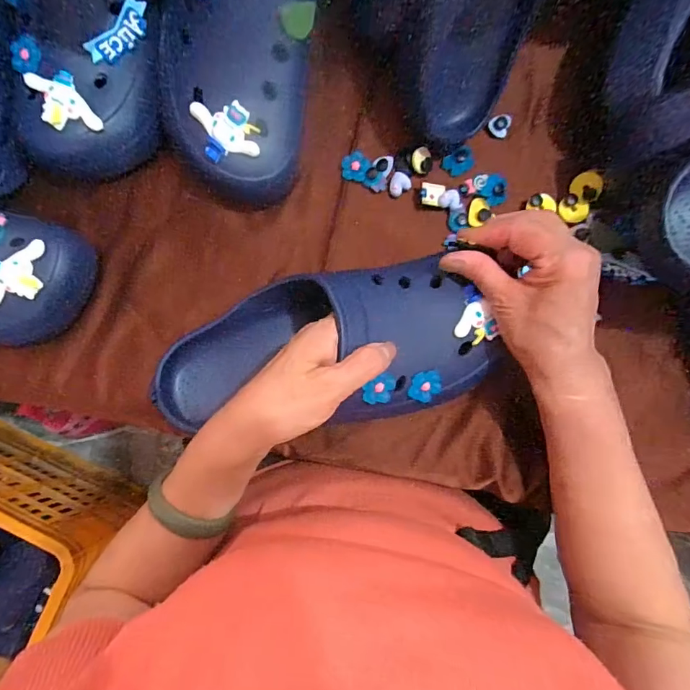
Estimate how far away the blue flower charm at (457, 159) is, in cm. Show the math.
Opposite edges: (440, 168), (470, 148)
Physical span ~ 3.1 cm
Span in the image = sqrt((470 - 440)**2 + (168 - 148)**2) = 36 px
Focal length ~ 440 px
Depth = focal length * physical span / span in the image = 440 * 3.1 / 36 = 37.9 cm
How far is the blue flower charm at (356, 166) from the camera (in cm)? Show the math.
Opposite edges: (356, 150), (356, 183)
Physical span ~ 2.8 cm
Span in the image = 183 - 150 = 33 px
Depth = focal length * physical span / span in the image = 440 * 2.8 / 33 = 37.3 cm
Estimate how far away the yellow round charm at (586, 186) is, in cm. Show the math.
Opposite edges: (597, 170), (579, 200)
Physical span ~ 2.9 cm
Span in the image = sqrt((597 - 579)**2 + (200 - 170)**2) = 35 px
Depth = focal length * physical span / span in the image = 440 * 2.9 / 35 = 36.5 cm
